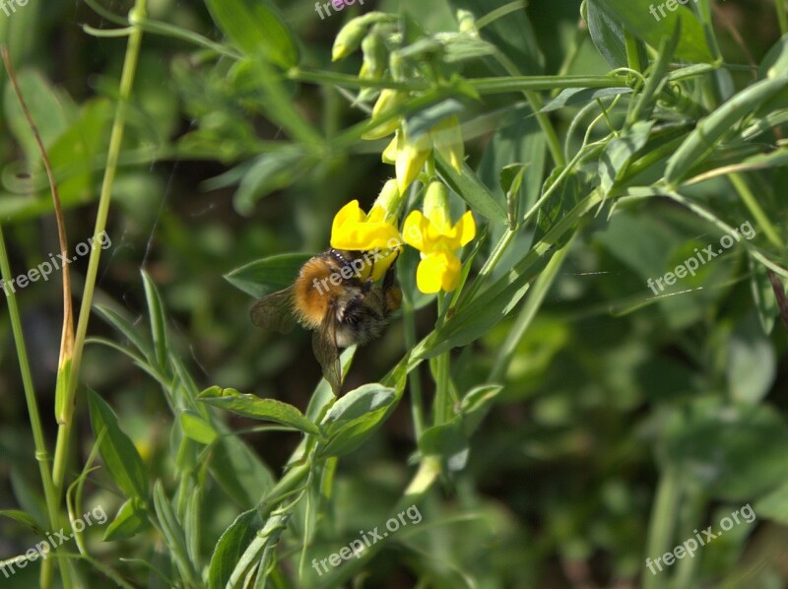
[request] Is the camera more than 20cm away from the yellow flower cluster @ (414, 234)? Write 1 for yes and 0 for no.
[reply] 0
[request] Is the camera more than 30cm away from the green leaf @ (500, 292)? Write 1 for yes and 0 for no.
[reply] 0
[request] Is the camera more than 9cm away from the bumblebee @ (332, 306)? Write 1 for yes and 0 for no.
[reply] 1
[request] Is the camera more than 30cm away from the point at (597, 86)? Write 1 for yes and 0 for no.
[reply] 0
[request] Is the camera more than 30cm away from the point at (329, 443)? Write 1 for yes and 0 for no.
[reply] 0
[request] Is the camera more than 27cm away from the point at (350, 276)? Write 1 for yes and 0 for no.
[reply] 0
